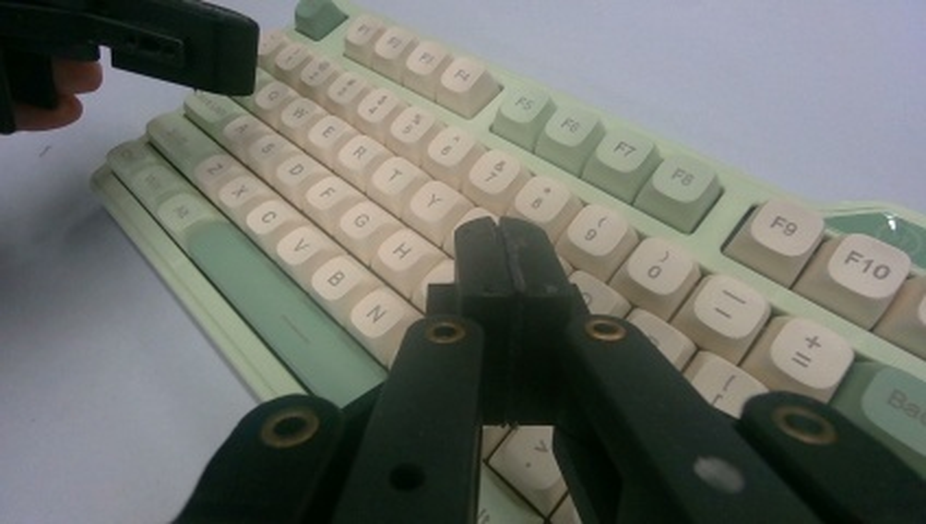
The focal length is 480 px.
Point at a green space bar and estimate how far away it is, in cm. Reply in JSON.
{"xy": [322, 354], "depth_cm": 13.2}
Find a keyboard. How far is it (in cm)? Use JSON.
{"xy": [291, 193], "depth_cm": 16.6}
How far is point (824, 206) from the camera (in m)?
0.13
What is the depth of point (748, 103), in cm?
19.8
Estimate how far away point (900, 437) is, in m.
0.10
